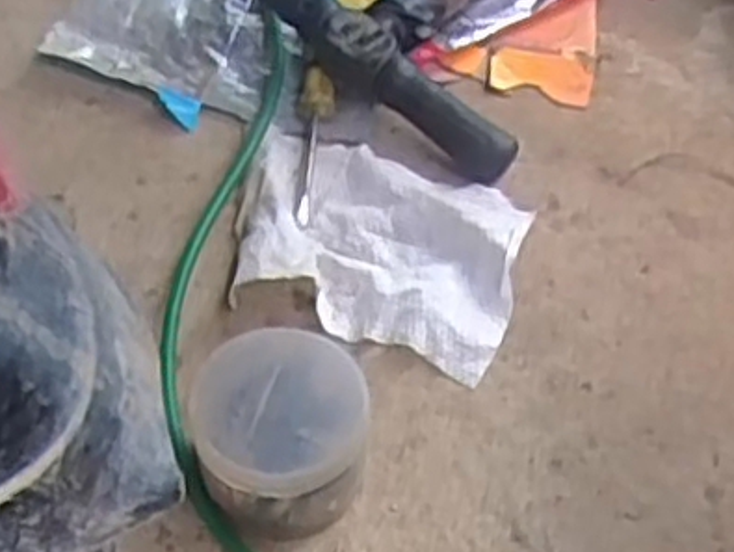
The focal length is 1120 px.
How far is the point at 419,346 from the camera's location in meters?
0.612

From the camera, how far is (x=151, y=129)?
0.728m

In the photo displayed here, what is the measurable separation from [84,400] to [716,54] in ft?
2.307

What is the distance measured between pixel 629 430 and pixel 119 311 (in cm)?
39.8

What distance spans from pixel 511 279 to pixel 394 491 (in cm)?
14.9

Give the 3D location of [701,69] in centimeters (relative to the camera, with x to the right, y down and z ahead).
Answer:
(24.2, -14.8, 82.0)

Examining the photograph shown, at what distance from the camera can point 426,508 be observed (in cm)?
56.0

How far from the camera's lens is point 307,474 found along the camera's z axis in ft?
1.633

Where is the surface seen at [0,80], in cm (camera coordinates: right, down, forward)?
(-24.5, -13.0, 76.2)

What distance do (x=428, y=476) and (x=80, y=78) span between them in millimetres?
365

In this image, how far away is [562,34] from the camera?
2.656 ft

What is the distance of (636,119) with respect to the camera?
77.4cm

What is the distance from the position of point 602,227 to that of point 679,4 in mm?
267

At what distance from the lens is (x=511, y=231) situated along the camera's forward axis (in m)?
0.653

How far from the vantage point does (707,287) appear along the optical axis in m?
0.670

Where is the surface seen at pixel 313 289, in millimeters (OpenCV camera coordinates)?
(-30, 8, 618)

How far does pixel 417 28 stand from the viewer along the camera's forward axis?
0.735m

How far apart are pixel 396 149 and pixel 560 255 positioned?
0.124 m
